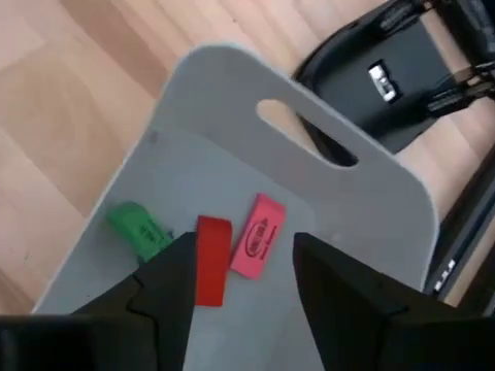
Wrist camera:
Query: After an up-down flip of the picture, where would the green eraser at column 136, row 229 sit relative to the red eraser at column 212, row 260: right or left?
Result: left
Query: Turn this picture upside down. Is the green eraser at column 136, row 229 then on the left or right of the red eraser at column 212, row 260?
Result: right
